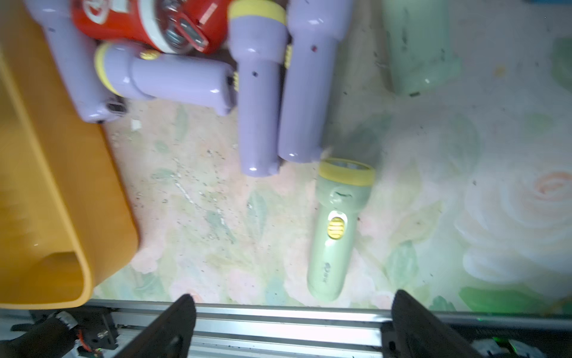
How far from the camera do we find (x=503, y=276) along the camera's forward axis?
0.581 ft

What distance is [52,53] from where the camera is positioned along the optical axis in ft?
0.65

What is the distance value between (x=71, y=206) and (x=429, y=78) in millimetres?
321

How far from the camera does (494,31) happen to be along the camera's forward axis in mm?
145

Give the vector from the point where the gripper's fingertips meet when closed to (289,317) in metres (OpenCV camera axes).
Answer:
(0.000, 0.098, 0.149)

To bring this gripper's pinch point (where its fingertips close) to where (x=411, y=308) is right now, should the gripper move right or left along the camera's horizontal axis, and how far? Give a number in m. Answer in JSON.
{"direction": "right", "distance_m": 0.049}

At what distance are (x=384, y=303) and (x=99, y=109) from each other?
13.91 inches

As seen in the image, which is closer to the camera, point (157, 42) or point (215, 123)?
point (157, 42)

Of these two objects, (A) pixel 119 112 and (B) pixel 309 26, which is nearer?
(B) pixel 309 26

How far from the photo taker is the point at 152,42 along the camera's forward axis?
0.17 metres

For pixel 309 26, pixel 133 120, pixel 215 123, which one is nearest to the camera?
pixel 309 26

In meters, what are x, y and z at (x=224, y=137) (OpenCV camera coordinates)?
(-0.069, -0.048, 0.216)

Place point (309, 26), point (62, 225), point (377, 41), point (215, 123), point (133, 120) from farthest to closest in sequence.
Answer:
point (62, 225) > point (133, 120) > point (215, 123) > point (377, 41) > point (309, 26)

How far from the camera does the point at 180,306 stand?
8.4 centimetres

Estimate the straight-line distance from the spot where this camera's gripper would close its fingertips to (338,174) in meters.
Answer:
0.09

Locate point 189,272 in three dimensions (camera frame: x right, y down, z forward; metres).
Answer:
(-0.132, 0.108, 0.269)

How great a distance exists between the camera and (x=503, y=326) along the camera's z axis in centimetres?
18.4

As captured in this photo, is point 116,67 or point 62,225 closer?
point 116,67

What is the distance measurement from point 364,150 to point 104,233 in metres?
0.29

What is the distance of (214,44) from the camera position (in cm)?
17.4

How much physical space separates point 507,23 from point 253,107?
0.19 meters

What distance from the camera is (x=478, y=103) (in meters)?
0.16

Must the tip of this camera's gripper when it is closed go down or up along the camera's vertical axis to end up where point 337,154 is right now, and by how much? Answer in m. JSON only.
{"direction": "up", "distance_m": 0.078}

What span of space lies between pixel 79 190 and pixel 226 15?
0.699 ft

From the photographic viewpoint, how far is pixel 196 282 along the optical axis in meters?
0.27

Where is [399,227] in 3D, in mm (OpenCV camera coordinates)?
(105, 37, 190)

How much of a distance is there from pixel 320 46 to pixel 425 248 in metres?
0.19
